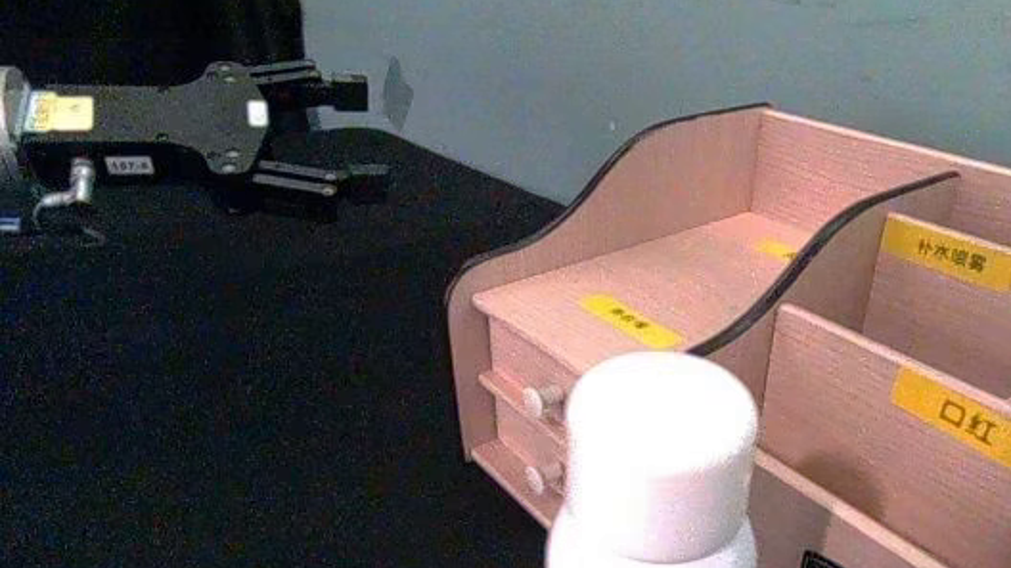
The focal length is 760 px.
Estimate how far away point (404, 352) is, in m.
0.435
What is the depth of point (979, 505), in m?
0.224
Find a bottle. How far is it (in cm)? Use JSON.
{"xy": [653, 551], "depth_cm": 12.3}
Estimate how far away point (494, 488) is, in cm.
33.5
